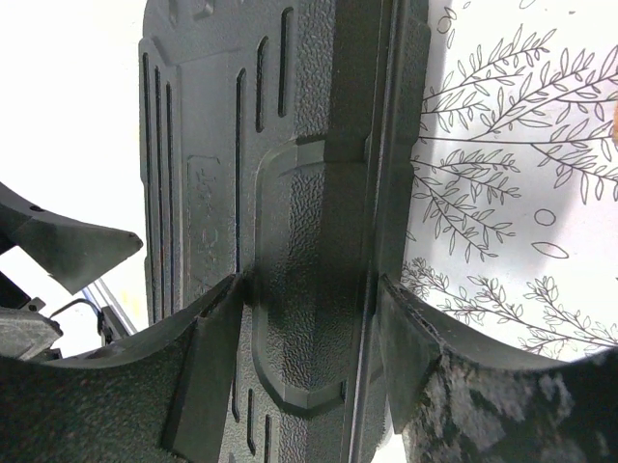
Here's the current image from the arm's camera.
Of the point at (120,127) and the point at (601,326), the shallower in depth is the point at (601,326).
The point at (266,115) is at a depth of one hundred twenty-four millimetres.
The distance between the lens and the point at (446,244) is one hundred fifty-five millimetres.
Relative to the camera, the point at (171,50) sits at a depth of one hundred sixty-four millimetres.
The distance between the lens and the point at (398,236) is one hundred fifty-two millimetres.
The depth of the point at (271,369) is one hundred thirty-eight millimetres.
